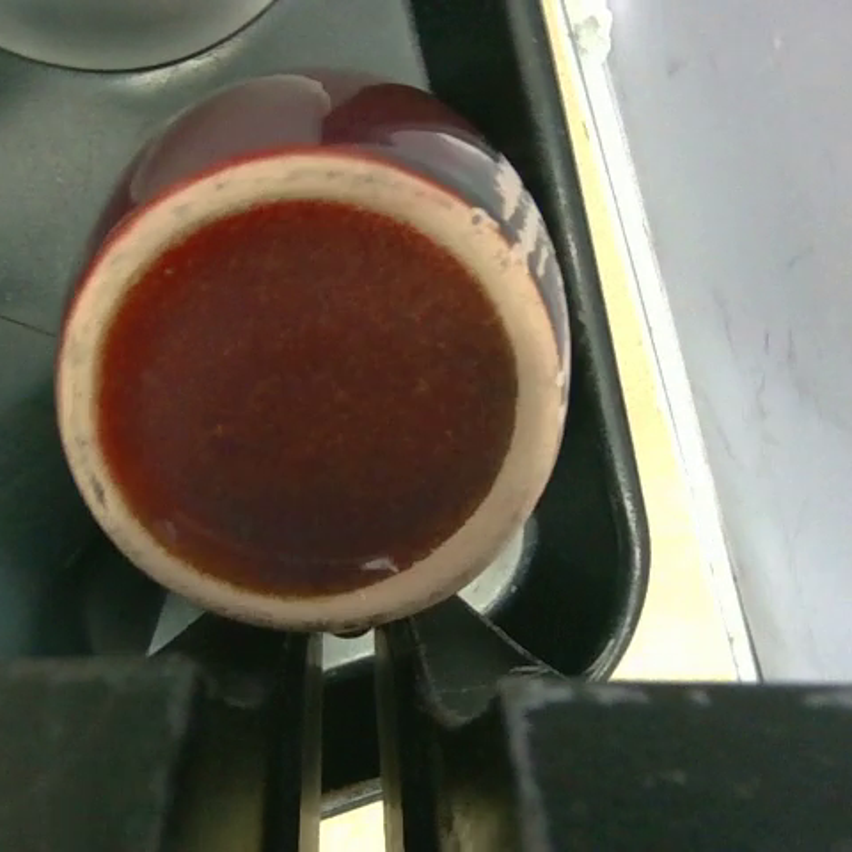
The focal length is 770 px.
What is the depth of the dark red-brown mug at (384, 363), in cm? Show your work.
True size ≈ 4.5 cm
Endpoints: (70, 306), (566, 396)
Apparent size = √((566 - 70)² + (396 - 306)²) = 504 px
Depth = focal length · true size / apparent size = 770 · 4.5 / 504 = 6.9 cm
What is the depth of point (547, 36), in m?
0.125
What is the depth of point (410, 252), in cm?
6.6
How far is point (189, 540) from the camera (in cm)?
7.2
